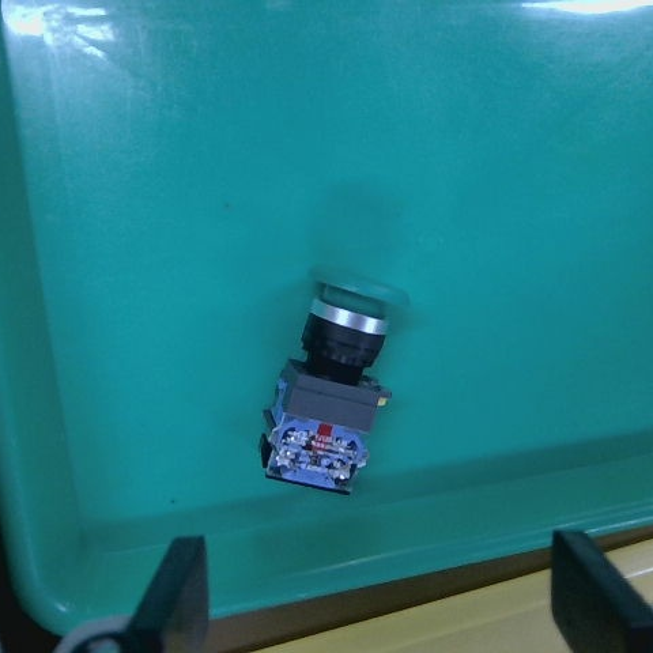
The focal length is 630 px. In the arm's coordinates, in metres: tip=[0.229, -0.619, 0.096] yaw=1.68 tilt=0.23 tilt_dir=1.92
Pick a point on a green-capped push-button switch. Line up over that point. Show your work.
Green-capped push-button switch: pixel (333, 395)
Going straight down, the gripper lands at: (326, 486)
Error right in the image ≈ 0.002 m
Error up in the image ≈ 0.032 m
Image right, in the arm's axes = (cos(yaw), sin(yaw)) = (cos(1.68), sin(1.68)) = (-0.109, 0.994)
Image up, in the arm's axes = (-sin(yaw), cos(yaw)) = (-0.994, -0.109)
Move = error right × image right + error up × image up = 0.002 × (-0.109, 0.994) + 0.032 × (-0.994, -0.109) = (-0.032, -0.002) m
Target = tip + move = (0.229, -0.619) + (-0.032, -0.002) = (0.197, -0.621) m
Distance to move = √((-0.032)² + (-0.002)²) = 0.032 m
Lined up to begin with (within 0.02 m)? 0.032 ≥ 0.02, so no
